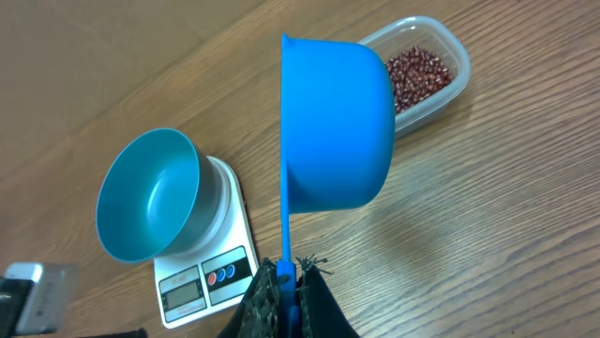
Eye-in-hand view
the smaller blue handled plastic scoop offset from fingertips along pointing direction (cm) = 2.8
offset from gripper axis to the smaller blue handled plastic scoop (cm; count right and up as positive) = (1.2, 5.4)
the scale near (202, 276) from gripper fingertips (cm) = 34.0
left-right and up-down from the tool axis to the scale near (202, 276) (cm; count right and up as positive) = (-12.4, -22.1)
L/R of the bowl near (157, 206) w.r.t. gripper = left
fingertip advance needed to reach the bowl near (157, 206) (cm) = 30.4
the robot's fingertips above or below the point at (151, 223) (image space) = below
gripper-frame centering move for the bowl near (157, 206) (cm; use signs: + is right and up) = (-20.6, -16.2)
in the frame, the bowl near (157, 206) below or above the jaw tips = above
